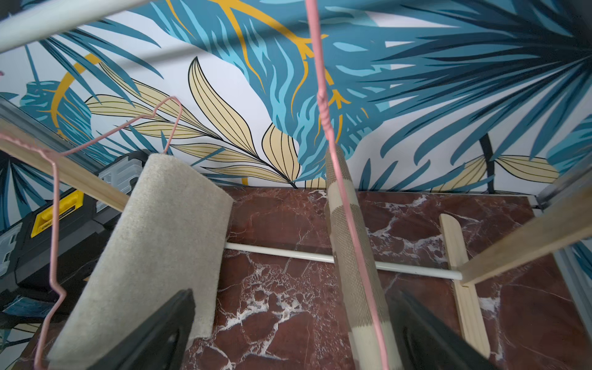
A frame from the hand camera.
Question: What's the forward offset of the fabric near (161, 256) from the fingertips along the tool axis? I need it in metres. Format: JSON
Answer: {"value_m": 0.19}

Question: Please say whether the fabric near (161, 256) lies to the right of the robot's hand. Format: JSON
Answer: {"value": false}

